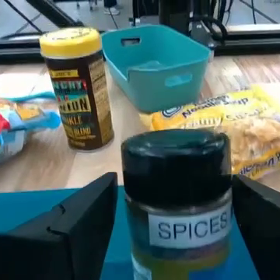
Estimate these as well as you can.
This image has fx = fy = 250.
From where the picture was taken, the spice jar at (x=174, y=194) is about 8 cm away.
